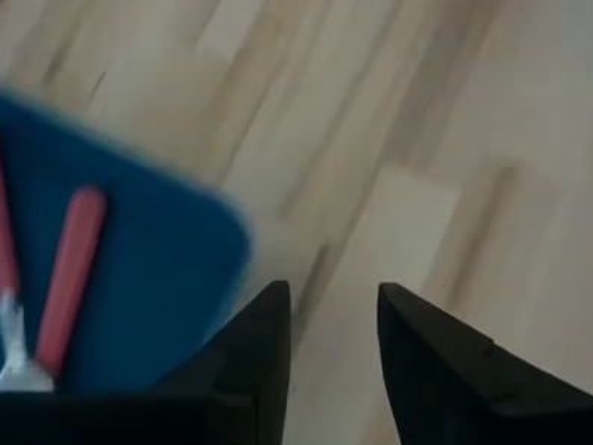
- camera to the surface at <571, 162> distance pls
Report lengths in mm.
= 244
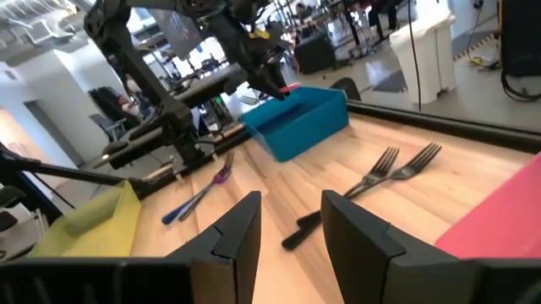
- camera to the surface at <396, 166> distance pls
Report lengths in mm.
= 377
